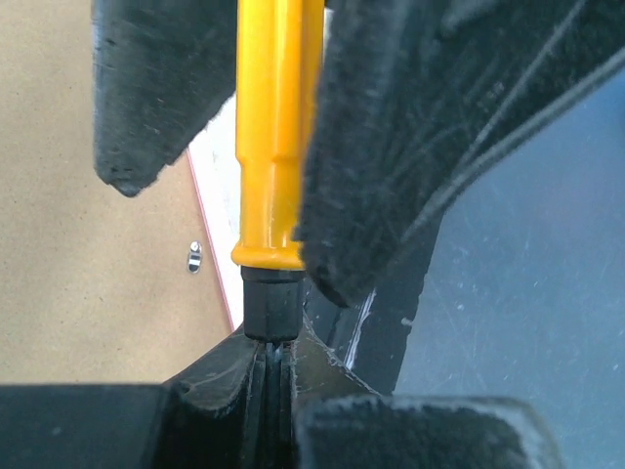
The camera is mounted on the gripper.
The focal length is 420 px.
In this picture, how far from the camera is point <260, 119>? Use cm. Answer: Approximately 8.7 cm
Need the closer of point <130, 275> and point <553, 155> to the camera. Answer: Point <130, 275>
how far away is point <62, 313> from the camera in this shot
Use cm. Answer: Approximately 26.0 cm
So how far away from us is point <616, 301> in this picture? Use cm. Answer: Approximately 49.9 cm
Tell me how far into the scene point <471, 348> sits, measured from the camera. Use cm. Answer: Approximately 39.6 cm
Estimate how far from the lens point <148, 362> is. Use cm. Answer: Approximately 27.6 cm
Estimate the true distance between point <260, 119> and point <616, 301>. Use cm. Answer: Approximately 56.5 cm
